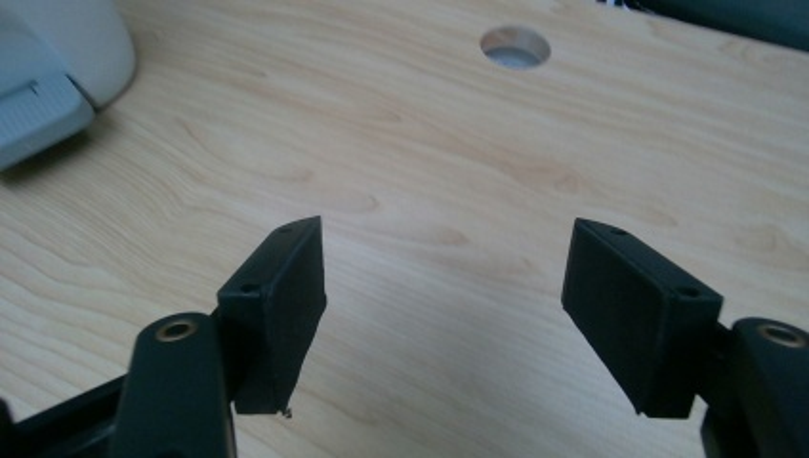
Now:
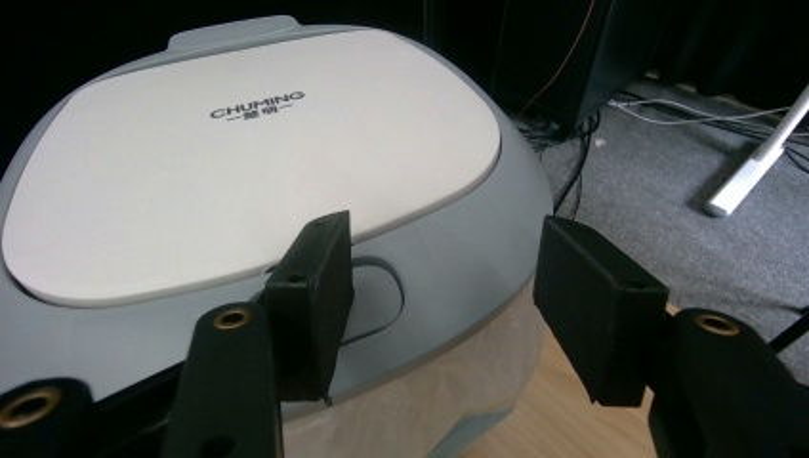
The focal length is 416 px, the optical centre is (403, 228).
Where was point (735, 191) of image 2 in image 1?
out of view
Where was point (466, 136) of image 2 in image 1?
out of view
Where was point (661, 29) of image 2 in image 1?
out of view
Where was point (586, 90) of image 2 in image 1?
out of view
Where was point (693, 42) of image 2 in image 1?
out of view
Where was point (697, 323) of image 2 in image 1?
on the gripper
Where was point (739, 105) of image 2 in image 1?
out of view
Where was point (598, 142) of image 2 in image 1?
out of view
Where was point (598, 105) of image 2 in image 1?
out of view
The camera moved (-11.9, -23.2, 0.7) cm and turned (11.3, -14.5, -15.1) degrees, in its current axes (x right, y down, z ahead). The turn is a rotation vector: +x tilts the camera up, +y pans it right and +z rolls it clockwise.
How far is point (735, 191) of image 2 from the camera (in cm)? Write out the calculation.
Same point in image 1: out of view, so can't triangulate
Depth ~ 130.2 cm
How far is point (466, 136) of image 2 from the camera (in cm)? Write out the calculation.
Same point in image 1: out of view, so can't triangulate
Depth ~ 15.1 cm
